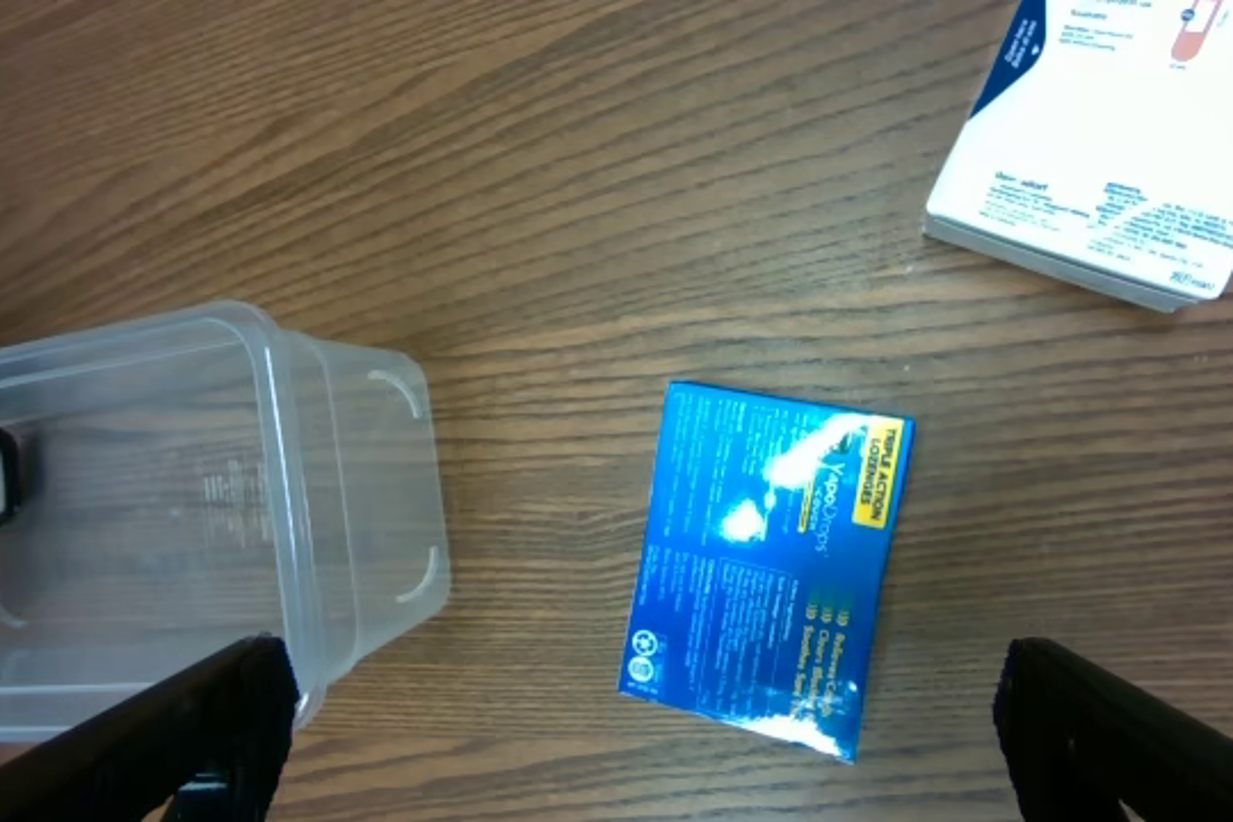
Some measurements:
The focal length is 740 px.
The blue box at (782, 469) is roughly 78 mm across.
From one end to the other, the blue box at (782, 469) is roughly 110 mm.
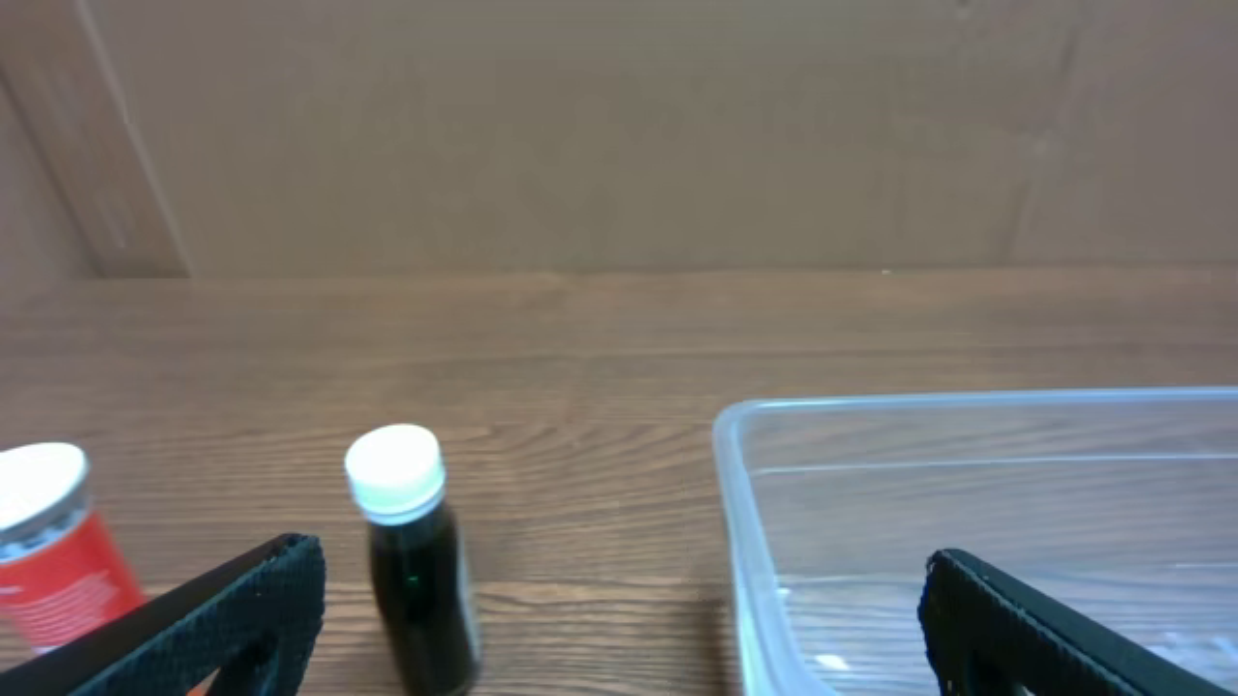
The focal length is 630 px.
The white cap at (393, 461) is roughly 30 mm across.
